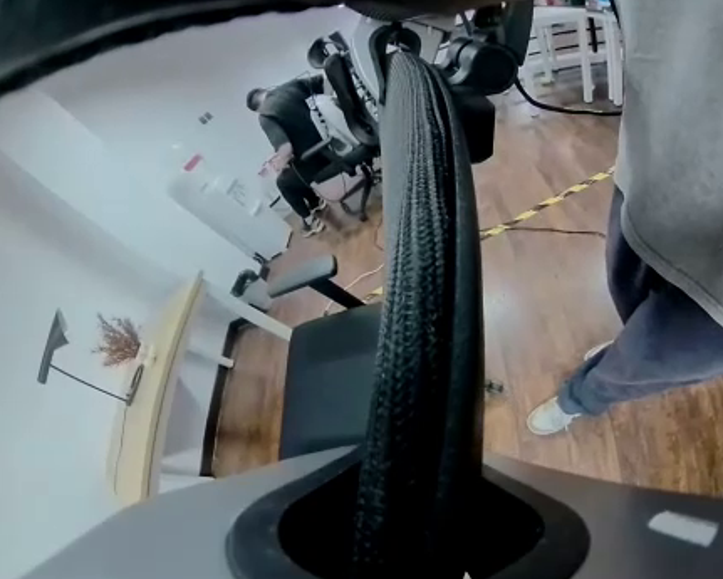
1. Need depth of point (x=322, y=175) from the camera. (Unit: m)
1.68 meters.
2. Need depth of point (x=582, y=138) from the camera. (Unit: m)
1.16 meters.
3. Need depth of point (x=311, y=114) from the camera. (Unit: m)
1.46 meters.
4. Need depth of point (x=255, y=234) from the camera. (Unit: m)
2.20 meters.
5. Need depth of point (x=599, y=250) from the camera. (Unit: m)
0.80 meters.
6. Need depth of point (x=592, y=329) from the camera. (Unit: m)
0.68 meters.
